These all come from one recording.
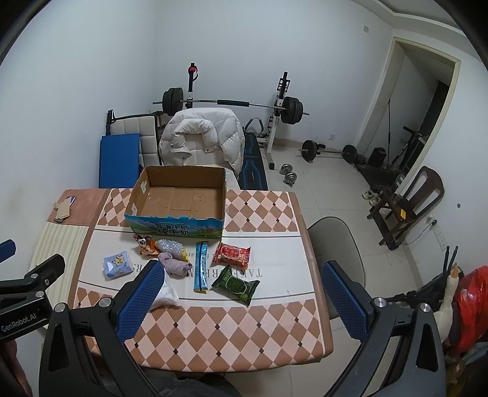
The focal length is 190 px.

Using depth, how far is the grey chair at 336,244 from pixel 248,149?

160 cm

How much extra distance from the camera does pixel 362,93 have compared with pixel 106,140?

89 cm

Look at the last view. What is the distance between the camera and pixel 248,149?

196 cm

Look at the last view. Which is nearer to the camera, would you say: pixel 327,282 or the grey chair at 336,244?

pixel 327,282

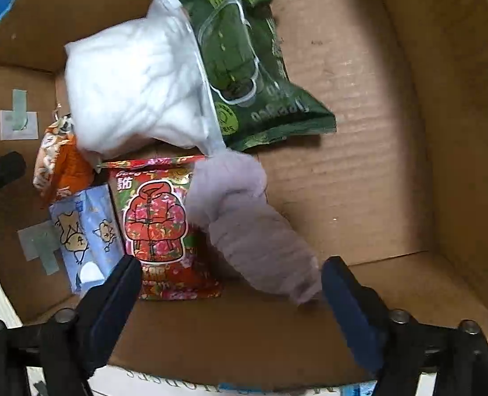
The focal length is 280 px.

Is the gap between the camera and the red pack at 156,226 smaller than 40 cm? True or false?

true

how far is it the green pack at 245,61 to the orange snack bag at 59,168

15 cm

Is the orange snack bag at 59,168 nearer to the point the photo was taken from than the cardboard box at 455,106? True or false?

false

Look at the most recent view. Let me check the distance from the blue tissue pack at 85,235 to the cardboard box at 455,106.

26 cm

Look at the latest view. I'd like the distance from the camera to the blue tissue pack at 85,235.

20 cm

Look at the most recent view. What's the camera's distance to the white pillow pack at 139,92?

15 cm

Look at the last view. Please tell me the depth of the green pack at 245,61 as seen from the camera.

13 cm

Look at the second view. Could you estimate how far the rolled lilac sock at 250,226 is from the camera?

15 cm

